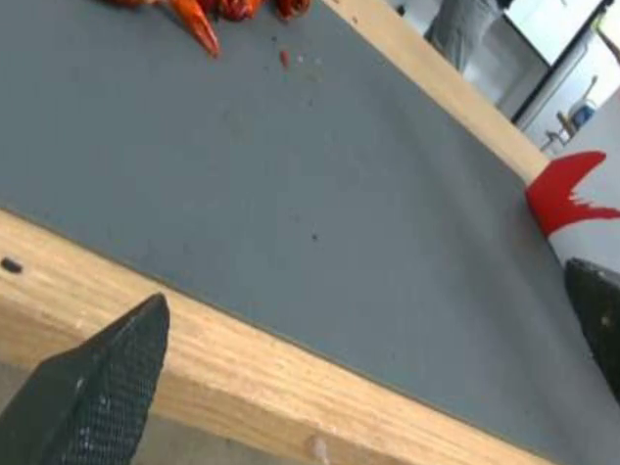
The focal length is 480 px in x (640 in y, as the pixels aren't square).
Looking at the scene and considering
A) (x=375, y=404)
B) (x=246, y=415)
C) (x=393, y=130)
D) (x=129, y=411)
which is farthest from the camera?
(x=393, y=130)

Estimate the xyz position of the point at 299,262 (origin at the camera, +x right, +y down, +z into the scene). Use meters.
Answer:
(-0.005, 0.012, 0.237)

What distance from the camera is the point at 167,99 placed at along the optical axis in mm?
239

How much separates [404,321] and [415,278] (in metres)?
0.042

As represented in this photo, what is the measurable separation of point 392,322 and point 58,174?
0.173m

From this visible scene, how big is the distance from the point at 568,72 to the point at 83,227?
3.406 m

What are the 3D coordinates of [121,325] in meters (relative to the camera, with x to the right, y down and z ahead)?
(-0.038, 0.014, 0.099)

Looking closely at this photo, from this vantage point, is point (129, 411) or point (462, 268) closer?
point (129, 411)

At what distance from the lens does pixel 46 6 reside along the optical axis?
0.715ft

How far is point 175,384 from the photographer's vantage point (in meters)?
0.161

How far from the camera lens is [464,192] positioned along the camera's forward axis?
0.477 meters

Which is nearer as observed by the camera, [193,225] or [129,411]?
[129,411]

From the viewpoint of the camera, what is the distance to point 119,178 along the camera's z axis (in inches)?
7.44

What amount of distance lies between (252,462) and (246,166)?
996 mm

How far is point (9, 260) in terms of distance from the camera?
0.468 feet

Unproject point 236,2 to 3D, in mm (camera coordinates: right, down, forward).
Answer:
(-51, -122, 342)

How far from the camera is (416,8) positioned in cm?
288.6

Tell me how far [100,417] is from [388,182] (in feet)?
0.986

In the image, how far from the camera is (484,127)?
733 millimetres

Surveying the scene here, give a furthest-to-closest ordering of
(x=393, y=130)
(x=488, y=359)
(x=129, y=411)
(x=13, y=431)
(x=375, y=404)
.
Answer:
(x=393, y=130) > (x=488, y=359) > (x=375, y=404) > (x=129, y=411) > (x=13, y=431)

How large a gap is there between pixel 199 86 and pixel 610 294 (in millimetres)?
219

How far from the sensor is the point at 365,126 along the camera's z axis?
398 mm

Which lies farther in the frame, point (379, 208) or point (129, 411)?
point (379, 208)
